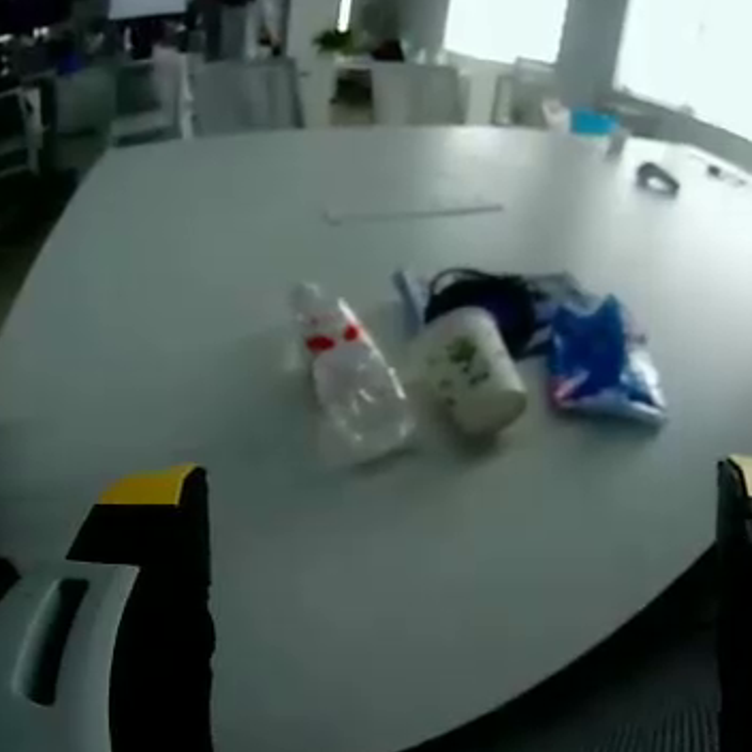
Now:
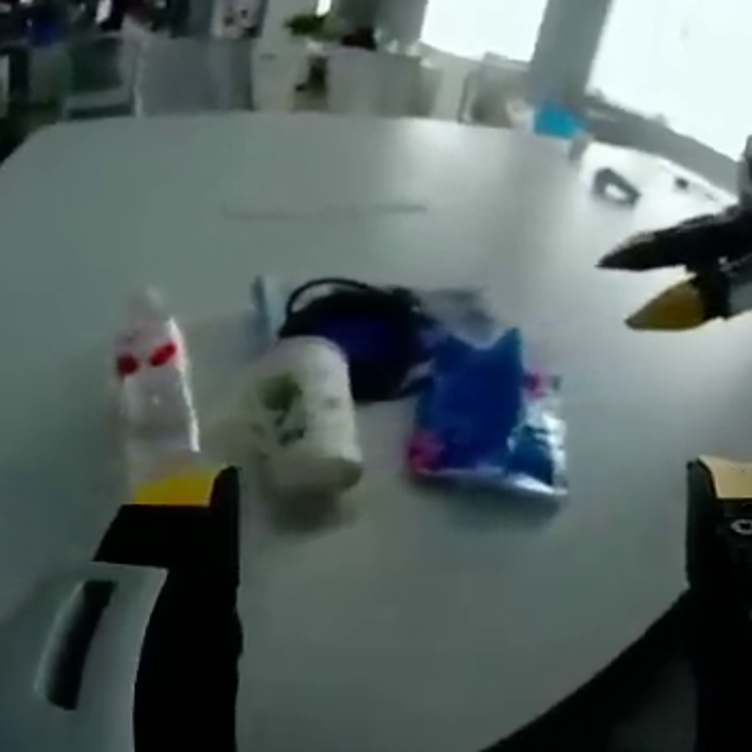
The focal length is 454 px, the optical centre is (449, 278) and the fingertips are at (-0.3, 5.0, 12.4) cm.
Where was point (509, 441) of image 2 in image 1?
[622, 378]
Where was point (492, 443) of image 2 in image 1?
[609, 382]
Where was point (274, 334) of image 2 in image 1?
[422, 315]
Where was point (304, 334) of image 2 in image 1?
[463, 306]
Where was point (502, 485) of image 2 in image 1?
[622, 410]
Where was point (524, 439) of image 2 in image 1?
[631, 379]
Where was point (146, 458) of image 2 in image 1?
[350, 416]
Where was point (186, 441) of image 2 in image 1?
[394, 394]
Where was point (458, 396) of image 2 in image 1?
[575, 351]
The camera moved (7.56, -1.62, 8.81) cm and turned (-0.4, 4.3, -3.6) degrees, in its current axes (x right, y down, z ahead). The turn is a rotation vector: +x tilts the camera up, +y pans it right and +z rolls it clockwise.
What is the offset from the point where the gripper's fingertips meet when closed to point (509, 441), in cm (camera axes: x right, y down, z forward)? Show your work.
Same point in image 1: (622, 378)
Lens distortion: too large to triangulate
Depth ≈ 28.5 cm
Right of the camera ≈ 4.0 cm
Down from the camera ≈ 10.8 cm
Offset = (right, down, depth) - fingertips = (4.0, 10.8, 28.5) - (-0.3, 5.0, 12.4) = (4.3, 5.8, 16.1) cm
Between the fingers? no
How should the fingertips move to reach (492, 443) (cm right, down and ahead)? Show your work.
Same point in image 1: (609, 382)
Lens distortion: too large to triangulate
Depth ≈ 28.5 cm
Right of the camera ≈ 2.9 cm
Down from the camera ≈ 10.9 cm
Offset = (right, down, depth) - fingertips = (2.9, 10.9, 28.5) - (-0.3, 5.0, 12.4) = (3.2, 5.9, 16.1) cm
Between the fingers? no
